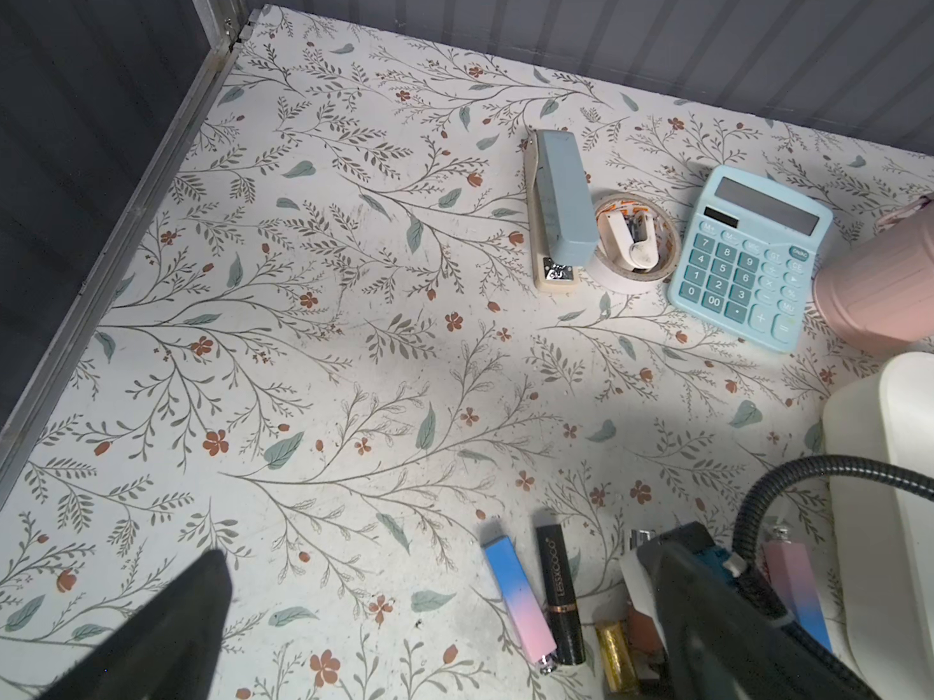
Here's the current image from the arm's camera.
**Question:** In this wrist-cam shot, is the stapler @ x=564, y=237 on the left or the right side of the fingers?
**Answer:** right

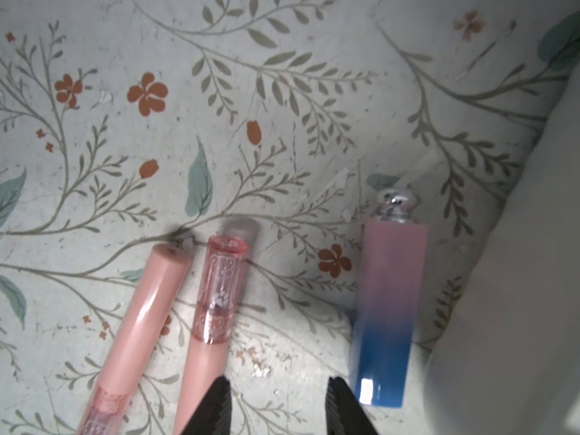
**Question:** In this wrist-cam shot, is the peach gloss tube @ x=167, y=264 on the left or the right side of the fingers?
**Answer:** left

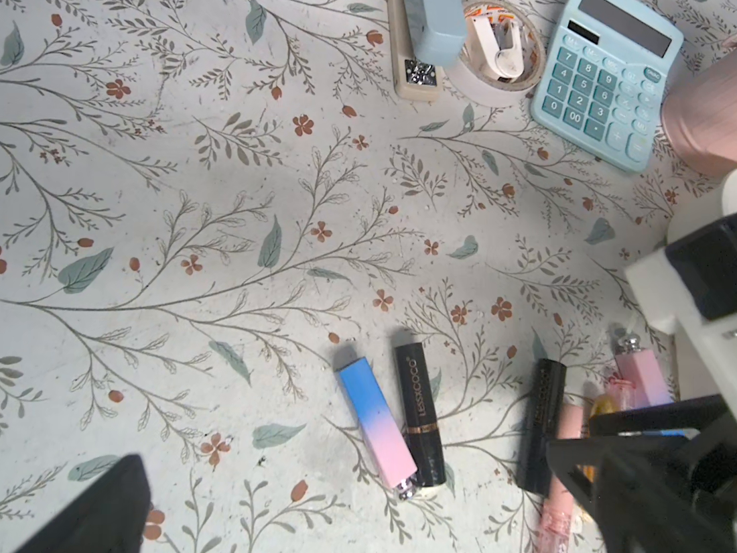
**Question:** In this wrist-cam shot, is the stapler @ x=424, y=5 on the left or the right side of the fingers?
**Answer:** right

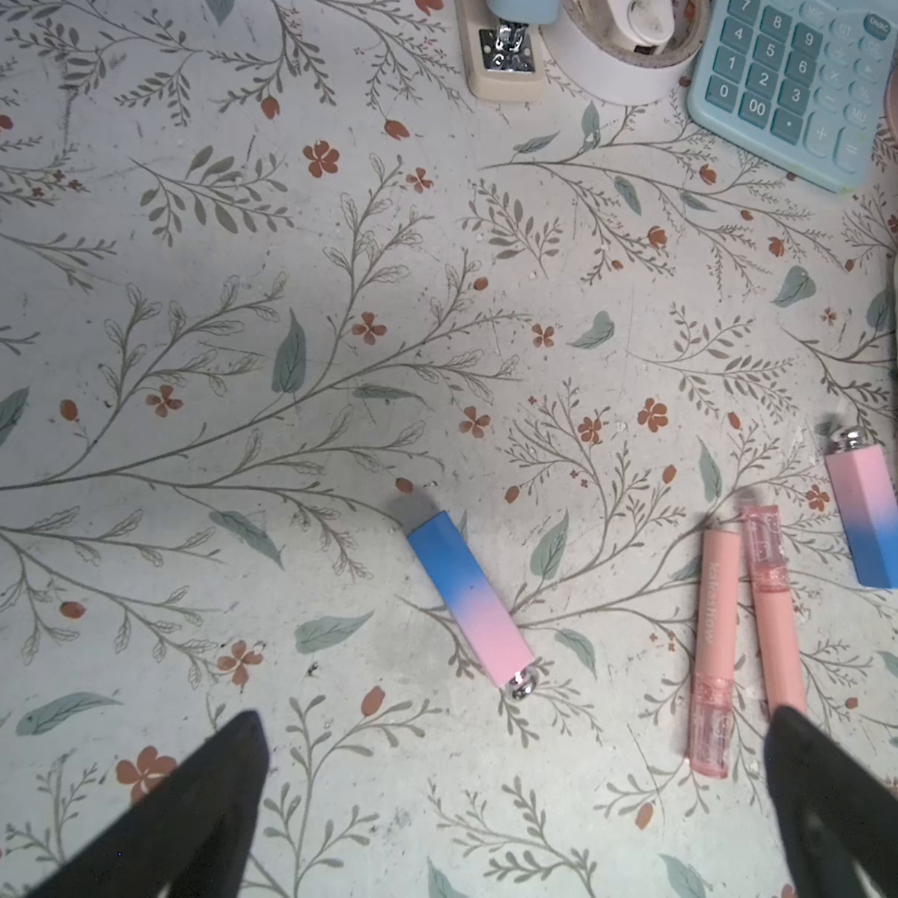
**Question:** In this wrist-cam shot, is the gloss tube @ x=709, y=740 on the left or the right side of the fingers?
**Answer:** right

